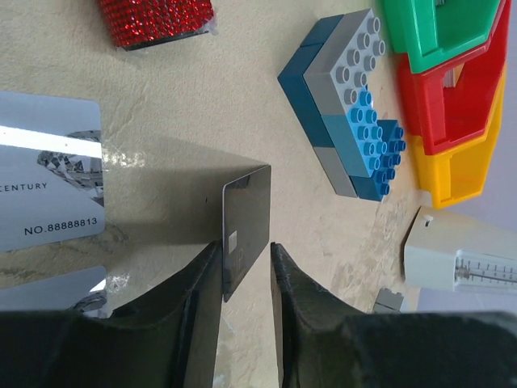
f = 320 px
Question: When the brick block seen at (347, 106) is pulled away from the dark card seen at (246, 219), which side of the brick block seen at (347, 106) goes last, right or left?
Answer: left

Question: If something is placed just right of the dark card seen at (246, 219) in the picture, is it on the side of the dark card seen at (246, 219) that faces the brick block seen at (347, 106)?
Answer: yes

